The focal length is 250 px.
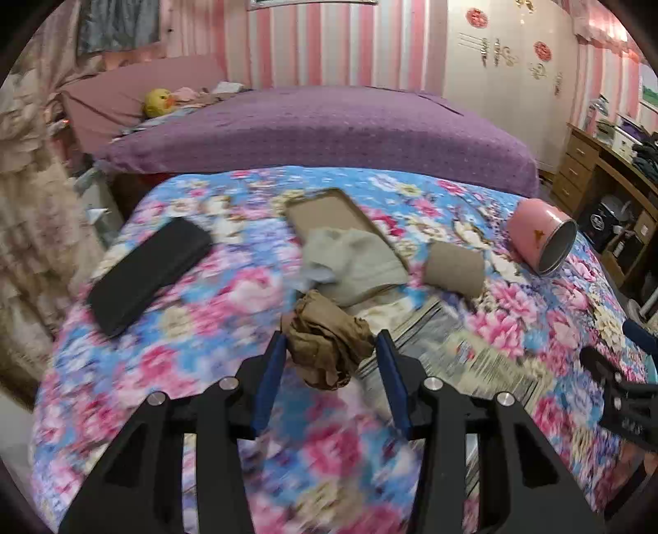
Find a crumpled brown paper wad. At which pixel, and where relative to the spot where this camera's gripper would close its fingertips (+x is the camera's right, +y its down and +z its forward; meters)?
(327, 341), offset (-0.001, 0.000, -0.010)

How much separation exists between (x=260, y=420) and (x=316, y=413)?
8.4 centimetres

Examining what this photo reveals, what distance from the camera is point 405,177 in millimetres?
316

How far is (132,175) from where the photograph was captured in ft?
2.833

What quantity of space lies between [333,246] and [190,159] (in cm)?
94.0

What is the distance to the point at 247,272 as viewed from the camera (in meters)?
0.216

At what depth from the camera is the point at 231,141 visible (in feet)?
2.564

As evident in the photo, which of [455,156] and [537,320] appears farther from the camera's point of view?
[455,156]

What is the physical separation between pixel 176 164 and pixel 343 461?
1.107 metres

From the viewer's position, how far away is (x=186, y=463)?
104 mm

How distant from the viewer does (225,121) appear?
32.34 inches

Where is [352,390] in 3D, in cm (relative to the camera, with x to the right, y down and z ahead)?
(1.5, 7.7, 14.9)

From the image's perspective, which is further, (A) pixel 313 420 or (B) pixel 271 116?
(B) pixel 271 116

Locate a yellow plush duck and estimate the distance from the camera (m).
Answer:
(156, 102), 1.091 m

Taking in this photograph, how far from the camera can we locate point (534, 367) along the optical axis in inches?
5.68

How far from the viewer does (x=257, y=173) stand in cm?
34.3

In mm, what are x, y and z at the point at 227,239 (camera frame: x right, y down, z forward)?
(-106, -31, 246)

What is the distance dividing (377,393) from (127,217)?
4.800 feet

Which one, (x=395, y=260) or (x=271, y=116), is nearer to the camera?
(x=395, y=260)

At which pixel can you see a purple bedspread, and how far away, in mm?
[329,132], 756 mm
